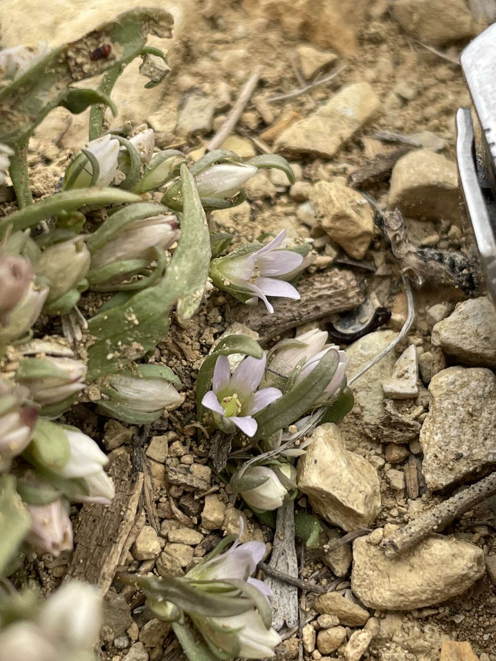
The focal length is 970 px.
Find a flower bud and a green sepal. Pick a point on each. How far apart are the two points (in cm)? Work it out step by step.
Flower bud: pixel (138, 240), depth ≈ 12.6 cm
Green sepal: pixel (297, 398), depth ≈ 13.1 cm
Difference across the image ≈ 2.9 cm
Depth difference = 13.1 - 12.6 = 0.5 cm
Total distance = √(difference across the image² + depth difference²) = √(2.9² + 0.5²) = 2.9 cm
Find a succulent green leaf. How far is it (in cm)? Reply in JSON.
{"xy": [190, 250], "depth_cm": 12.6}
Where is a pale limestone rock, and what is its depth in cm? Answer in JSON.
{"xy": [415, 573], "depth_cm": 13.2}
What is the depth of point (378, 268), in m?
0.160
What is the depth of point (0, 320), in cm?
11.0
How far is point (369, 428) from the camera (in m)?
0.146
